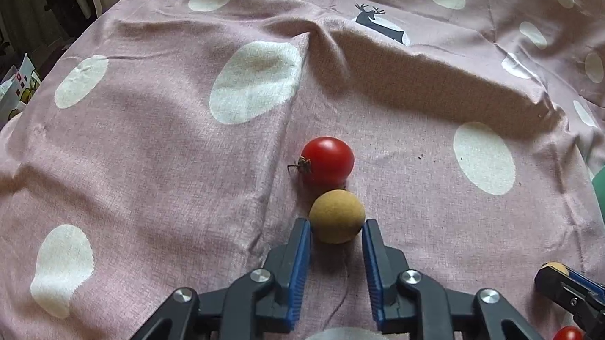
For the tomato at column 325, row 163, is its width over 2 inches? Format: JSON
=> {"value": false}
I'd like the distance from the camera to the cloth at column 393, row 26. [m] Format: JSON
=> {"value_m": 0.267}
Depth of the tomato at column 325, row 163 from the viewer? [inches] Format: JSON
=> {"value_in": 5.3}
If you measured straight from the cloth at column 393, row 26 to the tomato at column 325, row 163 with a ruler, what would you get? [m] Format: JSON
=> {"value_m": 0.218}
